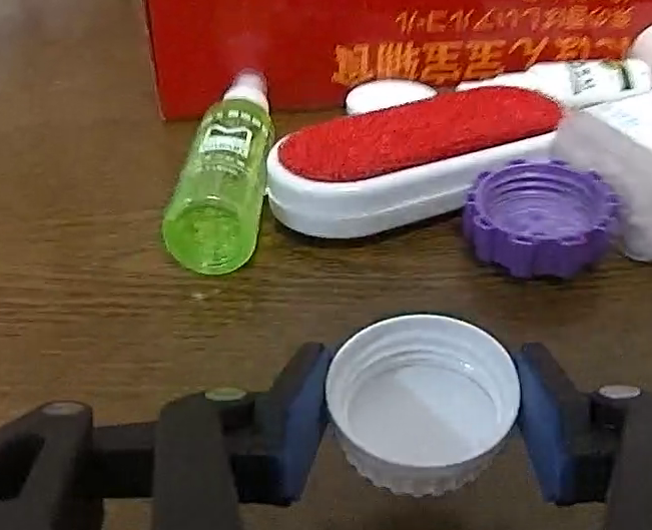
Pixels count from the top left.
- Depth of point (372, 489) from the viewer? [centimeters]
- 18.6 cm
- Estimate the true distance between point (601, 122) and point (563, 485). [centimeters]
- 18.8 cm
- What's the as-the-crow-flies distance from point (372, 489) to point (266, 198)? [centimeters]
- 14.0 cm
- How far is point (563, 485) from where the picture was taken? [centimeters]
- 10.0 cm
